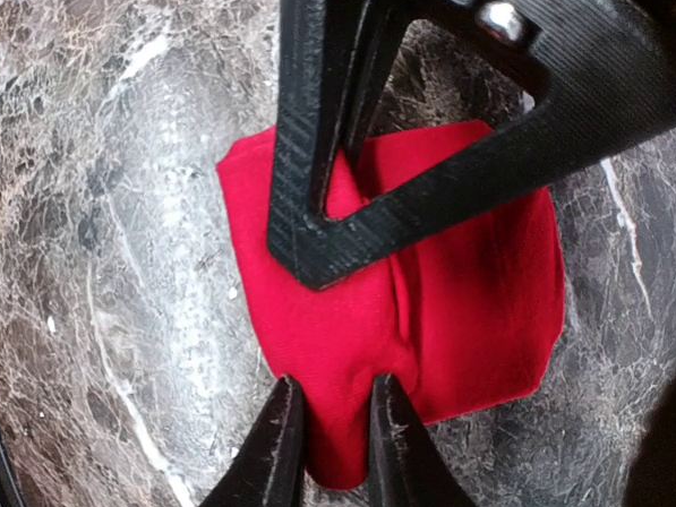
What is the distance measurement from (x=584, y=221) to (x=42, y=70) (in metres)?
0.19

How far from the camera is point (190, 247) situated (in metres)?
0.10

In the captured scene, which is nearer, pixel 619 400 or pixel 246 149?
pixel 246 149

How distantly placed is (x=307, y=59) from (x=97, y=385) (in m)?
0.11

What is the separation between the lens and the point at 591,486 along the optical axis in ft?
0.34

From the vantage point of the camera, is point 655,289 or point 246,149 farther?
point 655,289

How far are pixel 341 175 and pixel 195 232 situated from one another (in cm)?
4.8

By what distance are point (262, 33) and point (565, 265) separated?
0.381 ft

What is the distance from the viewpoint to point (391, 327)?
0.260 ft

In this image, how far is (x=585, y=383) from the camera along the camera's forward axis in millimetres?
104

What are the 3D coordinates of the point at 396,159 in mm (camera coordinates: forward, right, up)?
(101, 16, 25)

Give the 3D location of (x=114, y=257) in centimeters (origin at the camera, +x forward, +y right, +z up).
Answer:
(10.1, -6.5, -0.1)

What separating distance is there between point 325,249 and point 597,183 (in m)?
0.10

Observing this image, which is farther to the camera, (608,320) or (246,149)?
(608,320)

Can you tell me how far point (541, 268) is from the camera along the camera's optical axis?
97 millimetres

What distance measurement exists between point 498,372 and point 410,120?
7.4cm

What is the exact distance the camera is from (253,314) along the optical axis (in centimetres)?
8.4

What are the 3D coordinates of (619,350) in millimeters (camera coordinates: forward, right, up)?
(105, 96, -32)

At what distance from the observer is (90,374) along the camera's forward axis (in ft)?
0.33

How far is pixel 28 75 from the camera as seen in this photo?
101 mm

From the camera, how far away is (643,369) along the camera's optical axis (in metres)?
0.10
